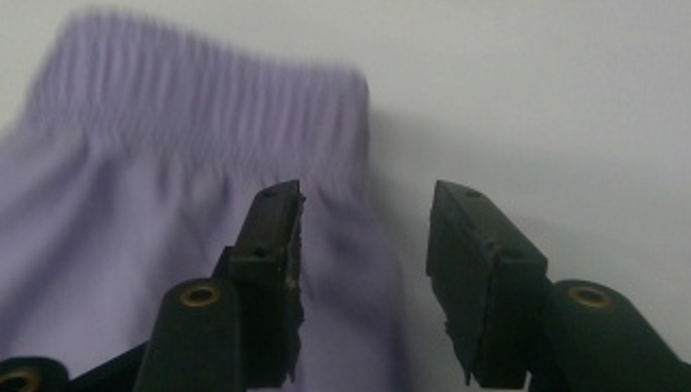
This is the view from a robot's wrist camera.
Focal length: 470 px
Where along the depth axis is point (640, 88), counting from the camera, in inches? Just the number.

6.2

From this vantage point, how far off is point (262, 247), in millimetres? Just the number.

80

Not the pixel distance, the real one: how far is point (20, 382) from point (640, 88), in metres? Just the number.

0.181

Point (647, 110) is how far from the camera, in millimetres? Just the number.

153

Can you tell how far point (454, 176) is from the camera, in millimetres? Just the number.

152

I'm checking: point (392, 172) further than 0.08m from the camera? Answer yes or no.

yes

